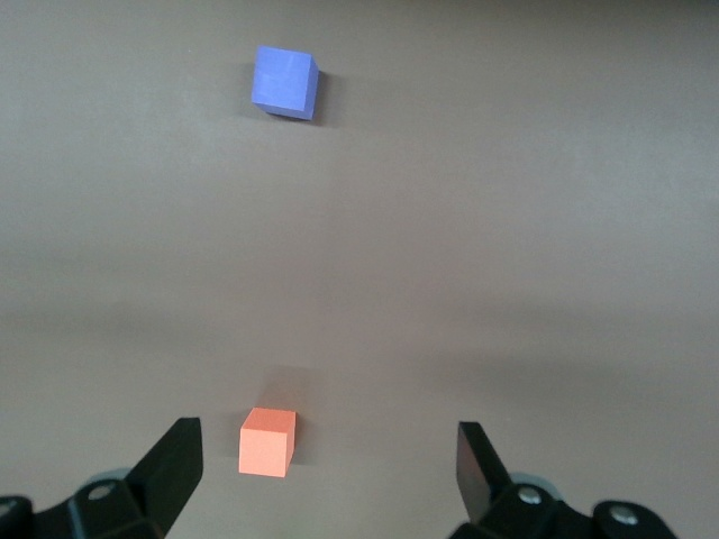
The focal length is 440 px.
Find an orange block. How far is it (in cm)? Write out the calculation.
Position in the image: (266, 441)
Opposite edges: (264, 475), (269, 409)
Span in the image = sqrt((269 - 264)^2 + (475 - 409)^2) = 66 px
Real span: about 8.3 cm
Depth = focal length * real span / span in the image = 440 * 8.3 / 66 = 55.3 cm
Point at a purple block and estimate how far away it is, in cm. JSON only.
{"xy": [283, 81], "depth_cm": 47.0}
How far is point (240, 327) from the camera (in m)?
0.585
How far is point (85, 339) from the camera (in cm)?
59.3
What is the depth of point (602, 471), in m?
0.608
